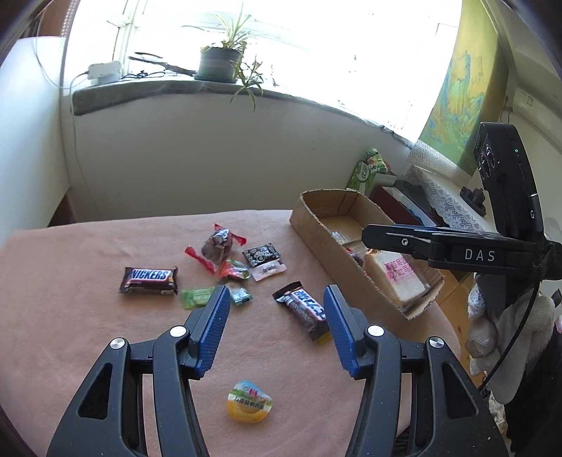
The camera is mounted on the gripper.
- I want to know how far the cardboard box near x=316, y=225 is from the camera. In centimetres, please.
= 30.9
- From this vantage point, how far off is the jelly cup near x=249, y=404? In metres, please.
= 0.150
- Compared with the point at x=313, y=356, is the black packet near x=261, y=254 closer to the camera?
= No
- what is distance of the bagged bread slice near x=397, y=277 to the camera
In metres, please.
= 0.293
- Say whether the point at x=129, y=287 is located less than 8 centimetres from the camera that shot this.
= No
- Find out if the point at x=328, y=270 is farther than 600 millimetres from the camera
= No
